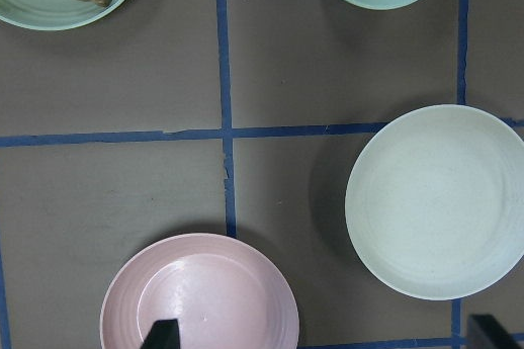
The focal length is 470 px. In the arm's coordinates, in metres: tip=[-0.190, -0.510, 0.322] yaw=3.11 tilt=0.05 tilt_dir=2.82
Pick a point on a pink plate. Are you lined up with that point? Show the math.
Pink plate: at (231, 299)
Going straight down, the gripper lands at: (281, 176)
Offset right in the picture ≈ -0.055 m
Offset up in the picture ≈ -0.134 m
Picture right, in the arm's axes = (cos(yaw), sin(yaw)) = (cos(3.11), sin(3.11)) = (-1.000, 0.032)
Picture up, in the arm's axes = (-sin(yaw), cos(yaw)) = (-0.032, -1.000)
Move = offset right × picture right + offset up × picture up = -0.055 × (-1.000, 0.032) + (-0.134) × (-0.032, -1.000) = (0.059, 0.132) m
New position = tip + move = (-0.190, -0.510) + (0.059, 0.132) = (-0.131, -0.378) m
Distance to move = √(0.059² + 0.132²) = 0.145 m
Lined up (within 0.02 m)? 0.145 ≥ 0.02, so no
